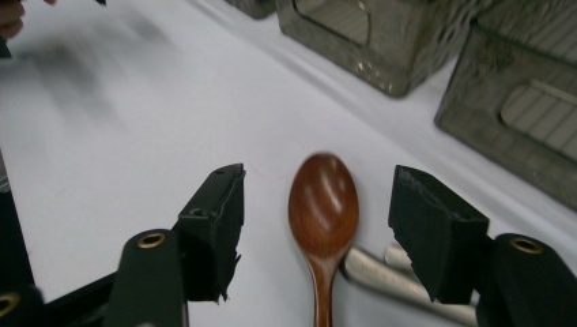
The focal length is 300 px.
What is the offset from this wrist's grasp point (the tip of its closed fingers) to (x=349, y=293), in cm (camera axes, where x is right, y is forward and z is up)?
(2.4, 4.4, -6.0)

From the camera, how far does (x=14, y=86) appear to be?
0.303m

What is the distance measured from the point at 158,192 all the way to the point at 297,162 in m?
0.100

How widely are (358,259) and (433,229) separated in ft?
0.304

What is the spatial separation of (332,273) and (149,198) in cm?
13.6

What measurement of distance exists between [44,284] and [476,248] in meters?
0.231

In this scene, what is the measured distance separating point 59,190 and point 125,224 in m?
0.071

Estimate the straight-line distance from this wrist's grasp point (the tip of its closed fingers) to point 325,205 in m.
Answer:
0.061

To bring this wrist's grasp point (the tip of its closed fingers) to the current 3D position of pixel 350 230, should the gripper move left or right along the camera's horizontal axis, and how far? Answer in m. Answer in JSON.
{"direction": "right", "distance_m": 0.026}

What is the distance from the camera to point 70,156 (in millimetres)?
240

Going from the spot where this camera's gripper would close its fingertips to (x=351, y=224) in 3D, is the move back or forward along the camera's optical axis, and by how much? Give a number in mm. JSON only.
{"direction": "forward", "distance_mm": 54}

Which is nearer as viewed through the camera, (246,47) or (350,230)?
(350,230)

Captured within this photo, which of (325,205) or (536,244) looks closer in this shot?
(536,244)

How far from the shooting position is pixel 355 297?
0.155 metres

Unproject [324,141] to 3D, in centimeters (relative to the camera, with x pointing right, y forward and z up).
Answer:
(2.7, 21.5, 1.7)

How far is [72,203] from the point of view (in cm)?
21.2

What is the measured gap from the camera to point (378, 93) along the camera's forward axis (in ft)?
0.766

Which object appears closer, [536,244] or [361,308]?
[536,244]

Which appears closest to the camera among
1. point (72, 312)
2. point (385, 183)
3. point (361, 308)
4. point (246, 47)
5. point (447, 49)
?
point (72, 312)

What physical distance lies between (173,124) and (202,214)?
7.65 inches

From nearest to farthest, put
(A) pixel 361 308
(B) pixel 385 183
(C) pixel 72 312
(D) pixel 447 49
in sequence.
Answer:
(C) pixel 72 312
(A) pixel 361 308
(B) pixel 385 183
(D) pixel 447 49

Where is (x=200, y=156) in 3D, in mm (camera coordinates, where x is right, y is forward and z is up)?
(-65, 222, 6)

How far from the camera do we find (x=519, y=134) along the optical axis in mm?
161

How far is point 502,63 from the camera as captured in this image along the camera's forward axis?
0.146 metres

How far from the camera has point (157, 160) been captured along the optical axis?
0.225 meters

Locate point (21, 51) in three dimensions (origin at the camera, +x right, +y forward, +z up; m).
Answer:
(-0.308, 0.340, 0.131)

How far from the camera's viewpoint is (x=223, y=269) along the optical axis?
75 mm
